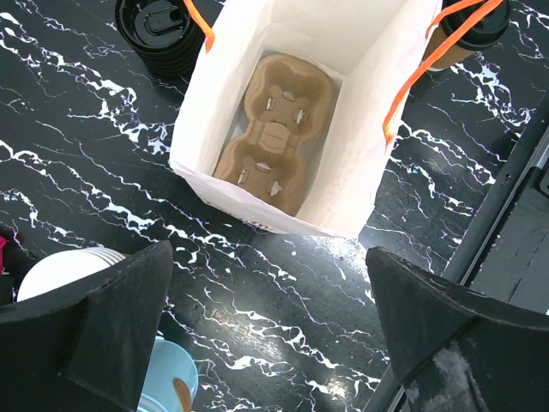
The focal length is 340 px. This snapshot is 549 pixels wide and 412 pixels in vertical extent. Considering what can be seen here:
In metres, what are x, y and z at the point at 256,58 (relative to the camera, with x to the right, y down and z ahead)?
(-0.023, -0.182, 0.404)

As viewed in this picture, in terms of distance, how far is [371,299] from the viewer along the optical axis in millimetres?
461

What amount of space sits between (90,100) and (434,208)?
1.626ft

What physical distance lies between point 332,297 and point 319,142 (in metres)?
0.208

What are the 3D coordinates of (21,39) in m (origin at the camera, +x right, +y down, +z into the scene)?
(-0.333, -0.223, 0.434)

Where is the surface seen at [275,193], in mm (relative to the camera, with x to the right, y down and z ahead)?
(0, -21, 444)

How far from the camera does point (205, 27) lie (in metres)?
0.177

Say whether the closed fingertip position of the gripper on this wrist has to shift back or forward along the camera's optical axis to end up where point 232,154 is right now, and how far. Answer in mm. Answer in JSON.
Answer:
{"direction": "forward", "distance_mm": 261}

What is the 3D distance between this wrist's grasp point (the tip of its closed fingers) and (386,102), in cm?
16.0

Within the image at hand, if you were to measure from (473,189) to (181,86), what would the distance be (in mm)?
442

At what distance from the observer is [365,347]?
456 mm

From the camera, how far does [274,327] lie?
1.458 feet

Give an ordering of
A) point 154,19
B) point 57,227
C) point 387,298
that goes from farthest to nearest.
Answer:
point 57,227
point 154,19
point 387,298

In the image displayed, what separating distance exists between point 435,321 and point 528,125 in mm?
559

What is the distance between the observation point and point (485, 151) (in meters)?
0.493

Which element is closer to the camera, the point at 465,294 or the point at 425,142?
the point at 465,294

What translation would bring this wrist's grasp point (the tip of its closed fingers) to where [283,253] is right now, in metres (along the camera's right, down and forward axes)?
(0.012, 0.041, 0.303)

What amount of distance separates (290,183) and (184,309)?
213 mm

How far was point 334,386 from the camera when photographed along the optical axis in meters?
0.448

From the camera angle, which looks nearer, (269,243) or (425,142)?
(269,243)

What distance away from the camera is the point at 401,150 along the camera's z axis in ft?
1.570

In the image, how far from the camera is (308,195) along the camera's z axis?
42.2 cm

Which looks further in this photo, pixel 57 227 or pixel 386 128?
pixel 57 227

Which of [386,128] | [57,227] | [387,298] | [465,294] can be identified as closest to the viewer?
[465,294]

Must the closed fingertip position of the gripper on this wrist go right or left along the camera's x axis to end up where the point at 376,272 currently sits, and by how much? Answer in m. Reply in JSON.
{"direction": "right", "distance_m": 0.044}

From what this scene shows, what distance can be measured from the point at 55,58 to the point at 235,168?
0.928ft

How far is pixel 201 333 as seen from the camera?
1.425ft
